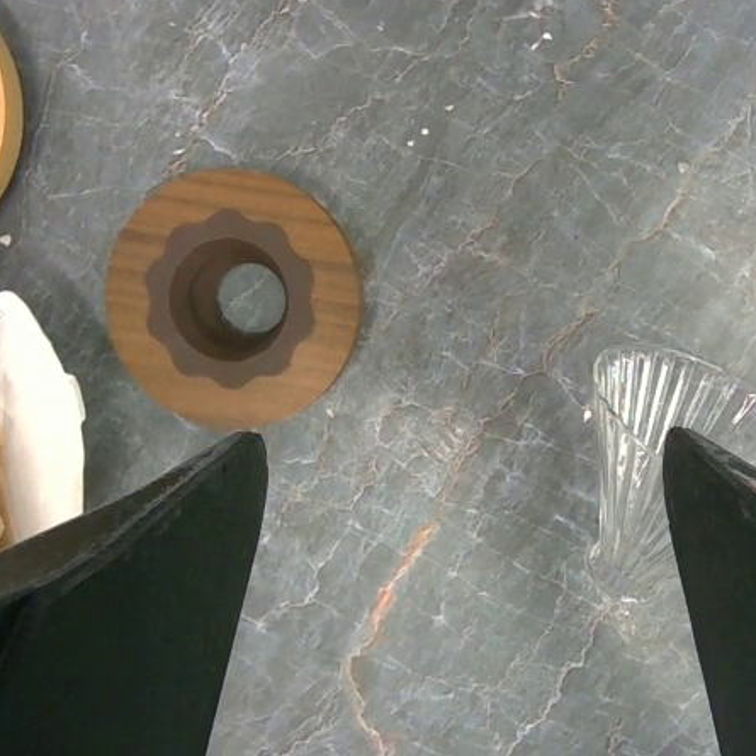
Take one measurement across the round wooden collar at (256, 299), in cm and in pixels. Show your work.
Real span ≈ 9.9 cm
Endpoints: (107, 299), (361, 299)
Span in pixels = 361 − 107 = 254 px
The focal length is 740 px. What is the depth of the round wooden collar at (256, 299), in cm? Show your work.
Depth = focal length × real span / span in pixels = 740 × 9.9 / 254 = 28.8 cm
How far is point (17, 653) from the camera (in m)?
0.067
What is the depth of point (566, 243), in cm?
29.7
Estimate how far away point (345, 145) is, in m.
0.298
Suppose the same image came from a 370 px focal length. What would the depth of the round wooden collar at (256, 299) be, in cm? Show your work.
Depth = focal length × real span / span in pixels = 370 × 9.9 / 254 = 14.4 cm
